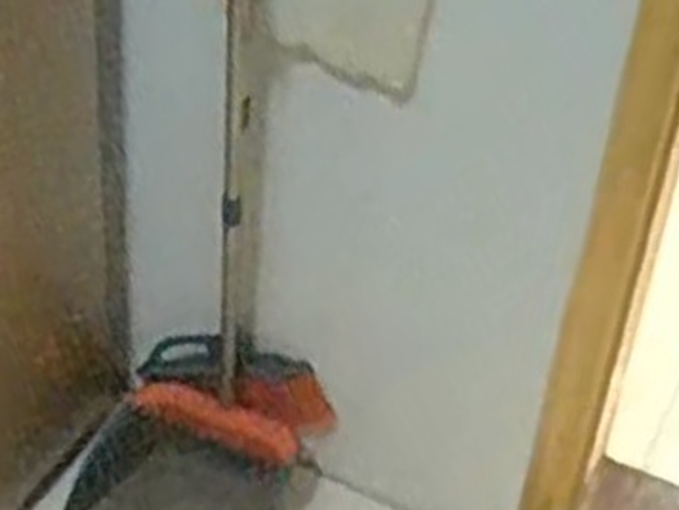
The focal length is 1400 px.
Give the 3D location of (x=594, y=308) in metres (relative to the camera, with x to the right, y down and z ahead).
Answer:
(0.261, 0.055, 1.448)

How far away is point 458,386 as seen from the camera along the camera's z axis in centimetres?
173.8

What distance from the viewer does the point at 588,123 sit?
5.022ft

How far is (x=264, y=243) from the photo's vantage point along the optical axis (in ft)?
5.332

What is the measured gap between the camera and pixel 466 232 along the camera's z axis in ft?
5.333

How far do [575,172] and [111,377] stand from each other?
0.615 meters

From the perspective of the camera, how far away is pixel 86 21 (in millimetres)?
1373

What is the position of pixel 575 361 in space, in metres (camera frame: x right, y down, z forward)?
(0.249, 0.113, 1.493)

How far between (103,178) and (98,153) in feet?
0.180

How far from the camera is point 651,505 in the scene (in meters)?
1.813

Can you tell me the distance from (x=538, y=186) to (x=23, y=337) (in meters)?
0.625

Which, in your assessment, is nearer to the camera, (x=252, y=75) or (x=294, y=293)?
(x=252, y=75)

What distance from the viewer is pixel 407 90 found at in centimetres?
146.5

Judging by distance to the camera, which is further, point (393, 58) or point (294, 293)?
point (294, 293)

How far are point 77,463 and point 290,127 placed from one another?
1.719 ft

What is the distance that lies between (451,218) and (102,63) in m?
0.434

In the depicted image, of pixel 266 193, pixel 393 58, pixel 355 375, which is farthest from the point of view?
pixel 355 375

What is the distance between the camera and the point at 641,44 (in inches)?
48.73

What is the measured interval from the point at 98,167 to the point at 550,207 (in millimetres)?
511

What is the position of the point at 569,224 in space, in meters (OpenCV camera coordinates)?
(0.259, -0.035, 1.590)

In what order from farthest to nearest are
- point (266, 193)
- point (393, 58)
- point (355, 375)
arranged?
point (355, 375)
point (266, 193)
point (393, 58)

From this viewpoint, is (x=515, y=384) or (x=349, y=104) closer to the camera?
(x=349, y=104)

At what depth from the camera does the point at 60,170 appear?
5.025 feet
